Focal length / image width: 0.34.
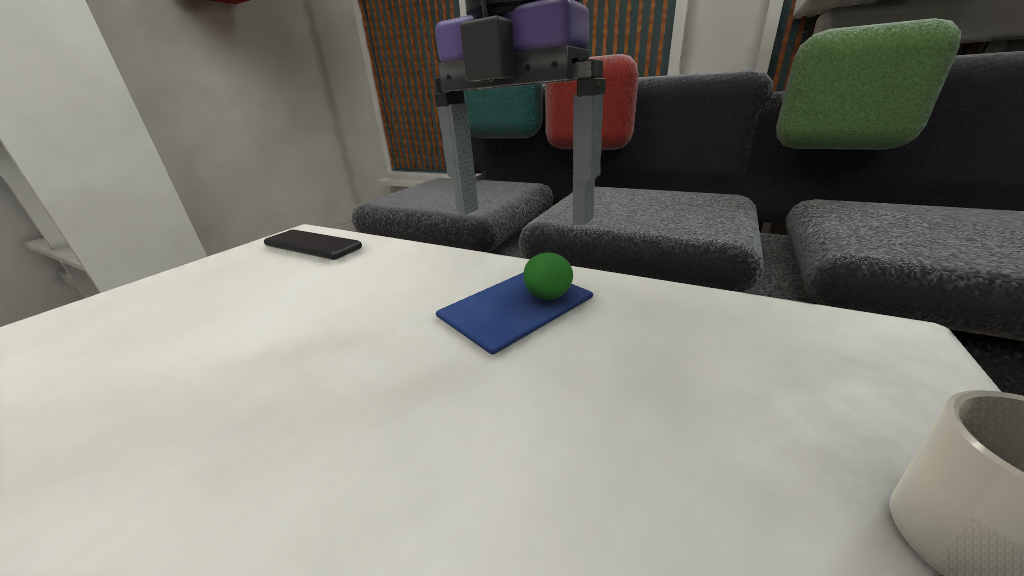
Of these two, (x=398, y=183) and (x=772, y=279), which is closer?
(x=772, y=279)

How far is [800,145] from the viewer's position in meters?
1.089

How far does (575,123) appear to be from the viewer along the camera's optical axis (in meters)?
0.278

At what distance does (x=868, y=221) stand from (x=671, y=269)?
52.8 centimetres

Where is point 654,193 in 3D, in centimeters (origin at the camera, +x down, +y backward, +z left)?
(-32.8, -129.4, -49.5)

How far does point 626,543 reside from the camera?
0.195 m

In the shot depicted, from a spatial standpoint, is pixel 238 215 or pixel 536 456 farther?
pixel 238 215

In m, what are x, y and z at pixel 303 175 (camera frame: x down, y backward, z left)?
(-0.816, -2.702, 1.513)

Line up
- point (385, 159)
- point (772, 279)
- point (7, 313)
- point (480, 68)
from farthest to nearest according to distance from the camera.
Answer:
point (385, 159) → point (7, 313) → point (772, 279) → point (480, 68)

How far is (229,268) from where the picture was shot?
1.842 ft

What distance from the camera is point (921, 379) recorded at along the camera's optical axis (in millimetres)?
285

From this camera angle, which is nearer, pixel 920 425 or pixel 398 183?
pixel 920 425

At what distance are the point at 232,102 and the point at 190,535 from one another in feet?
9.244

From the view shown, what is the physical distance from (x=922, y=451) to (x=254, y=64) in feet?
10.314

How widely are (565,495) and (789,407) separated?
0.179m

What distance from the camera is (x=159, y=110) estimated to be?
77.18 inches

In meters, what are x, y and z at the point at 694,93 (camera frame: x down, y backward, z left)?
(-0.665, -1.274, -0.624)

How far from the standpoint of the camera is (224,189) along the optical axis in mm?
2282

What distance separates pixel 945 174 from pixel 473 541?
161.6 centimetres

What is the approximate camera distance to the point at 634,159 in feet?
4.762

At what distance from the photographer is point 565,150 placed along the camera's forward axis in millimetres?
1577

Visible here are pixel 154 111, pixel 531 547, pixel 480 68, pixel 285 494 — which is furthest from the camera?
pixel 154 111

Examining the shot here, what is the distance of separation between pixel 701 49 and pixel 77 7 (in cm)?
230.6
